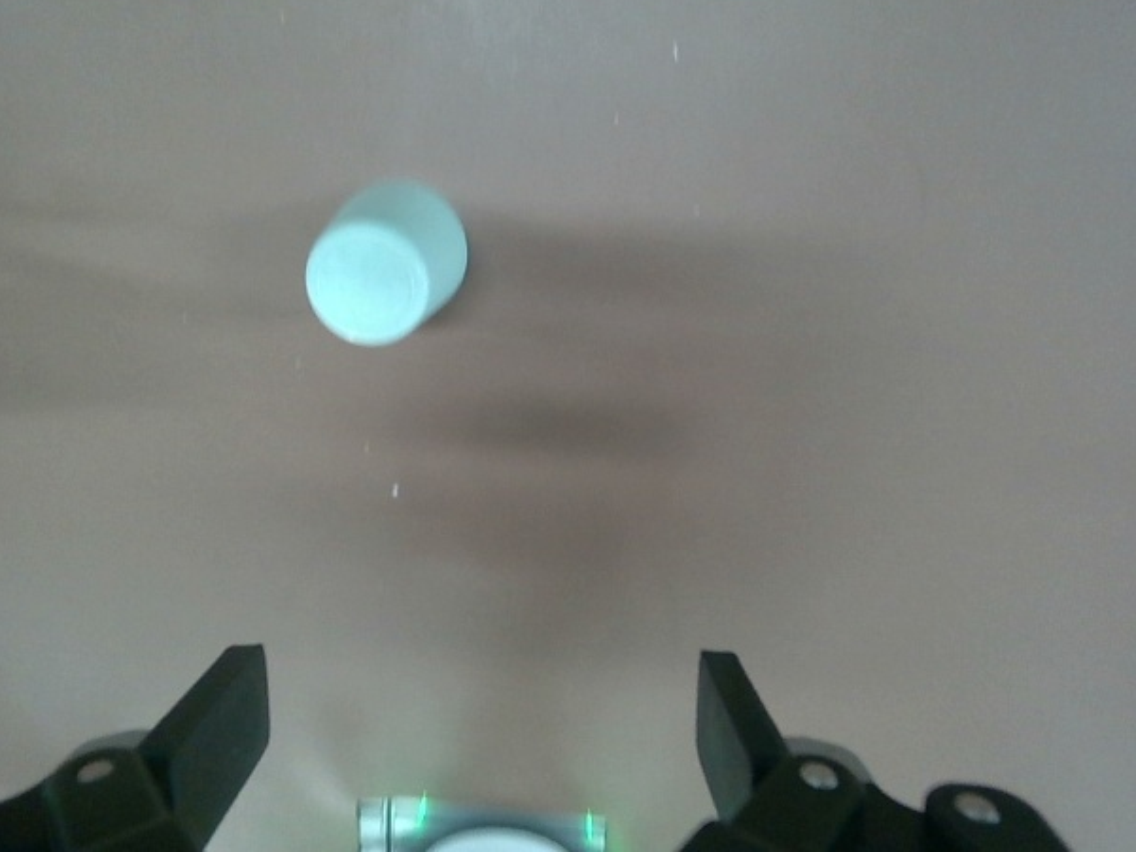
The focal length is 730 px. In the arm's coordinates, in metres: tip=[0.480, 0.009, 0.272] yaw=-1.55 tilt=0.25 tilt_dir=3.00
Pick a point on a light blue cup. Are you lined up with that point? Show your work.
Light blue cup: pixel (388, 261)
Where the gripper would land: (532, 334)
Gap right in the image ≈ -0.060 m
Gap up in the image ≈ 0.057 m
Image right, in the arm's axes = (cos(yaw), sin(yaw)) = (cos(-1.55), sin(-1.55)) = (0.021, -1.000)
Image up, in the arm's axes = (-sin(yaw), cos(yaw)) = (1.000, 0.021)
Move = gap right · image right + gap up · image up = -0.060 · (0.021, -1.000) + 0.057 · (1.000, 0.021) = (0.056, 0.061) m
New position = tip + move = (0.480, 0.009) + (0.056, 0.061) = (0.536, 0.070) m
Length of the move = √(0.056² + 0.061²) = 0.083 m
Lined up (within 0.02 m)? 0.083 ≥ 0.02, so no
